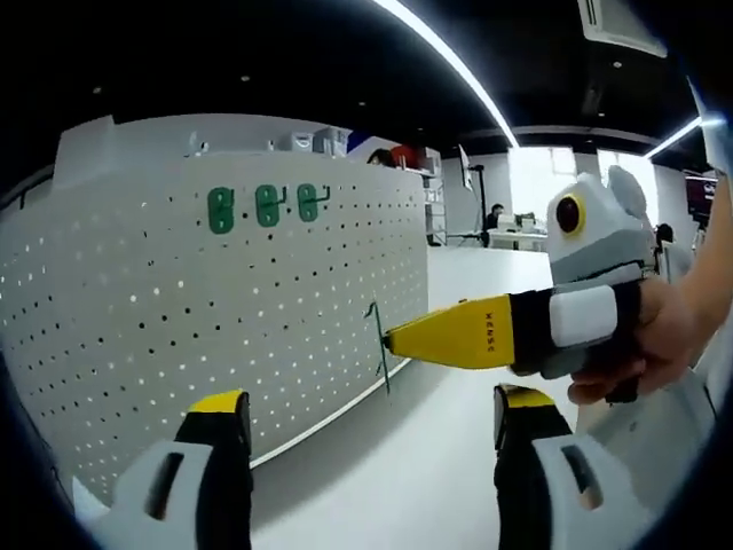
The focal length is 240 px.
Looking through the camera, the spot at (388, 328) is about 41 centimetres away.
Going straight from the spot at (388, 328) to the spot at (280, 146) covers 282 centimetres.
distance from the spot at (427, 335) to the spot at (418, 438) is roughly 29 centimetres
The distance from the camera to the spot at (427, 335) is 9 centimetres.
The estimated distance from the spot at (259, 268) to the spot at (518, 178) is 578 centimetres.
